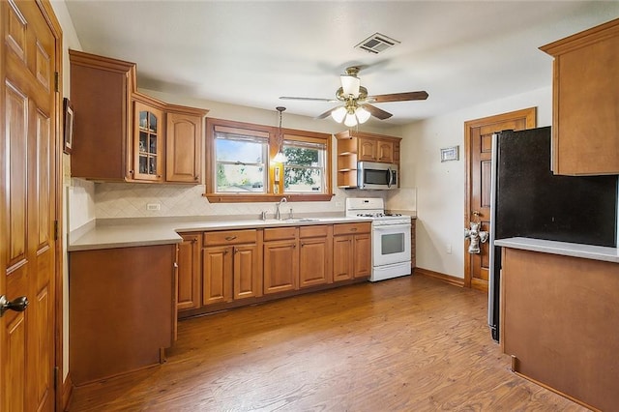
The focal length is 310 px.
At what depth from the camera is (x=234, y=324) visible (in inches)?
117

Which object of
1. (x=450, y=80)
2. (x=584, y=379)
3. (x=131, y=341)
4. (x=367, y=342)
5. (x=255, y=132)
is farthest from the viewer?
(x=255, y=132)

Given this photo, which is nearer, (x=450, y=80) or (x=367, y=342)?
(x=367, y=342)

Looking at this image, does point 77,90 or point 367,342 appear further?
point 367,342

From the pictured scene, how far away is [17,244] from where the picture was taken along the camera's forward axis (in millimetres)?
1161

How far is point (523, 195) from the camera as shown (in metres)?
2.42

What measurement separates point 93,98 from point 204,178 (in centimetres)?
158

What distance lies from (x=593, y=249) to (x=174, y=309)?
2.84 meters

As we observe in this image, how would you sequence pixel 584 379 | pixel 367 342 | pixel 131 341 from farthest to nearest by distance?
pixel 367 342, pixel 131 341, pixel 584 379

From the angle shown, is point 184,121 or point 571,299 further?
point 184,121

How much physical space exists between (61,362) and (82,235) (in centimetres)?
97

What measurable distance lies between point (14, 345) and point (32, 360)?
27 cm

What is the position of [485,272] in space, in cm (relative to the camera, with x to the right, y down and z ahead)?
(227, 86, 398)

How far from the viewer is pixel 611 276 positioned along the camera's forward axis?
1.70m

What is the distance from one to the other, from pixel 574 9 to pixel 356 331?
112 inches

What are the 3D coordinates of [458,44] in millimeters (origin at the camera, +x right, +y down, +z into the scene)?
(1156, -1253, 2379)

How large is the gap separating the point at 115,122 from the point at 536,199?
325 centimetres

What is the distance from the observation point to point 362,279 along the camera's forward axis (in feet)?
14.3

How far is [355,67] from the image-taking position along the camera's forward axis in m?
2.76

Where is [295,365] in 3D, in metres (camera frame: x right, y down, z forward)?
(-0.10, 1.16, 2.23)

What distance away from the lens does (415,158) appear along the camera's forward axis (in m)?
4.93

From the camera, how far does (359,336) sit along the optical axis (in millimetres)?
2703

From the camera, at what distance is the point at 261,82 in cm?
318
